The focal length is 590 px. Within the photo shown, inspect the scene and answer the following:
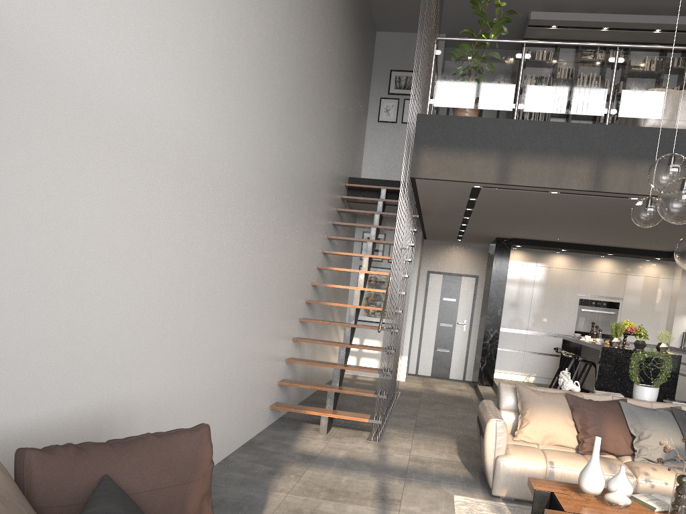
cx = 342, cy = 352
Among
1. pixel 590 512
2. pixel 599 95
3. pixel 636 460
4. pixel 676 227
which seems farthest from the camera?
pixel 676 227

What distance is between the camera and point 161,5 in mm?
3040

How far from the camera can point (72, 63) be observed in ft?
7.92

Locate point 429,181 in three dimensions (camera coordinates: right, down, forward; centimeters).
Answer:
(85, -169, 577)

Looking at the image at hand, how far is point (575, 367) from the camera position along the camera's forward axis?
922 cm

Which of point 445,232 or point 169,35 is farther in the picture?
point 445,232

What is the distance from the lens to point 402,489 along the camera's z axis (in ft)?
15.0

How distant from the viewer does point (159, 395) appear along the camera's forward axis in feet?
11.7

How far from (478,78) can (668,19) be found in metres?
4.85

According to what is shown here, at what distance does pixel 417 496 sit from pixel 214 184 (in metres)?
2.71

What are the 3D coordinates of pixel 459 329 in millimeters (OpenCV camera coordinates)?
(2276, -443, 11415)

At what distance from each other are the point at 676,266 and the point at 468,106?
6.00 metres

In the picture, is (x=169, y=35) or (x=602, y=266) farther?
(x=602, y=266)

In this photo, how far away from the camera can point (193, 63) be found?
3.48 metres

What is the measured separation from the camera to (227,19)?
388 centimetres

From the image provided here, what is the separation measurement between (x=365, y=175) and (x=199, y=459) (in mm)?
8796

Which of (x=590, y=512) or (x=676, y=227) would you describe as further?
(x=676, y=227)

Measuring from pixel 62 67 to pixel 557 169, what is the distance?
4447mm

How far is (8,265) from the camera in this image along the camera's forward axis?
2.19 m

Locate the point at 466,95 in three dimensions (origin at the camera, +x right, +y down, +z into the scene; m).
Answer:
(1.18, -2.46, 5.62)

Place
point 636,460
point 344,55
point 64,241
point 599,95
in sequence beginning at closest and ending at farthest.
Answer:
1. point 64,241
2. point 636,460
3. point 599,95
4. point 344,55

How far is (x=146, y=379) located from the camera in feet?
11.1

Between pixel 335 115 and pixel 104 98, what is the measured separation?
5.42 m
